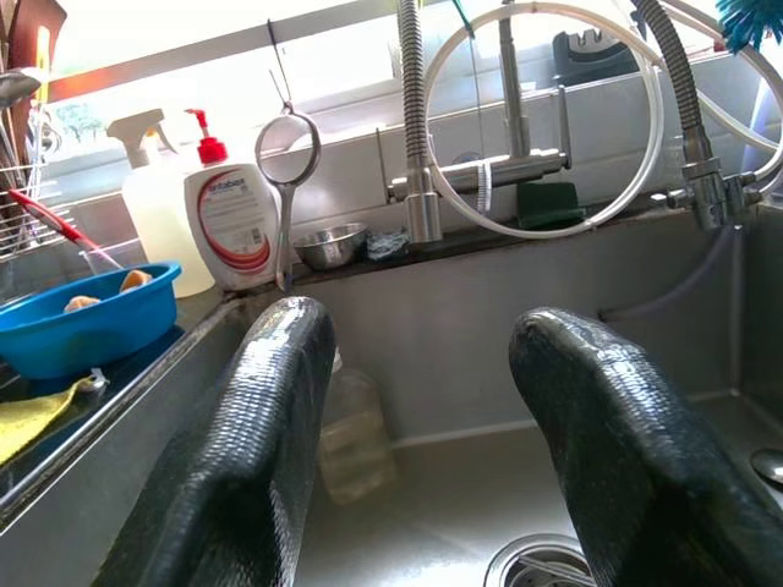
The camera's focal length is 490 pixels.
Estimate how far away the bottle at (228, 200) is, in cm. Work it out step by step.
True span: about 9.1 cm
Edge pixels: (186, 200), (275, 200)
Apparent span = 275 - 186 = 89 px
Depth = focal length * true span / apparent span = 490 * 9.1 / 89 = 50.1 cm
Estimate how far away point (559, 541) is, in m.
0.425
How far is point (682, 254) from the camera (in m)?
0.495
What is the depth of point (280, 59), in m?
0.538
